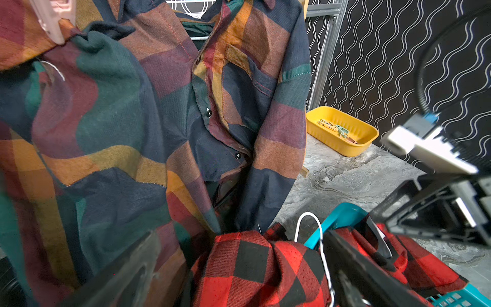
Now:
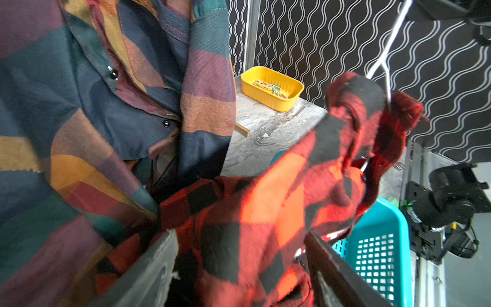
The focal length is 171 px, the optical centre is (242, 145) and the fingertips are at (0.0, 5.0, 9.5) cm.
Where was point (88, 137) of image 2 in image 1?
[187, 162]
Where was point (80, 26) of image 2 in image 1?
[198, 82]
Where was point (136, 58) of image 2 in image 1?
[227, 103]
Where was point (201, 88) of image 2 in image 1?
[276, 134]
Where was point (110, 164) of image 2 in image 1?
[196, 184]
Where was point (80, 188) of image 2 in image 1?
[170, 197]
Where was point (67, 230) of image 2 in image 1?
[162, 230]
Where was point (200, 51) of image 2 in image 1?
[281, 105]
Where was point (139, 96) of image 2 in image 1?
[222, 130]
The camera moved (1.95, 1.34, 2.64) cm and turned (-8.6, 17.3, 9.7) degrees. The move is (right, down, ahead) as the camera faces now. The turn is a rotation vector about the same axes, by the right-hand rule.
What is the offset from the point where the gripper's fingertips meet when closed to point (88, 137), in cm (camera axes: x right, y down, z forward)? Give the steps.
In image 1: (187, 162)
Lens distortion: small
With the camera's turn undone = (187, 162) rotated by (8.6, -17.3, -9.7) degrees = (125, 152)
Parallax in x = 125 − 88 = 37 px
Pixels from centre = 125 − 242 = -117 px
Depth = (focal length × move right − pixels from centre × move ahead) ÷ parallax = (171 × 1.95 − (-117) × 2.64) ÷ 37 = (333.45 − (-308.88)) ÷ 37 = 642.33 ÷ 37 = 17.4 cm
Right of the camera = (x − centre x) × depth ÷ focal length = (88 − 242) × 17.4 ÷ 171 = -15.7 cm
Down from the camera = (y − centre y) × depth ÷ focal length = (137 − 145) × 17.4 ÷ 171 = -0.8 cm
Offset = (right, down, depth) − fingertips = (-15.7, -0.8, 17.4) − (0.0, 5.0, 9.5) = (-15.7, -5.8, 7.9) cm
Between the fingers? no
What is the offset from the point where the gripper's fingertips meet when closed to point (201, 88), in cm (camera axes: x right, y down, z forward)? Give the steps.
In image 1: (276, 134)
Lens distortion: small
With the camera's turn undone = (276, 134) rotated by (8.6, -17.3, -9.7) degrees = (220, 107)
Parallax in x = 220 − 201 = 19 px
Pixels from centre = 220 − 242 = -22 px
Depth = (focal length × move right − pixels from centre × move ahead) ÷ parallax = (171 × 1.95 − (-22) × 2.64) ÷ 19 = (333.45 − (-58.08)) ÷ 19 = 391.53 ÷ 19 = 20.6 cm
Right of the camera ≈ -4.9 cm
Down from the camera ≈ -6.4 cm
Offset = (right, down, depth) − fingertips = (-4.9, -6.4, 20.6) − (0.0, 5.0, 9.5) = (-4.9, -11.4, 11.1) cm
Between the fingers? no
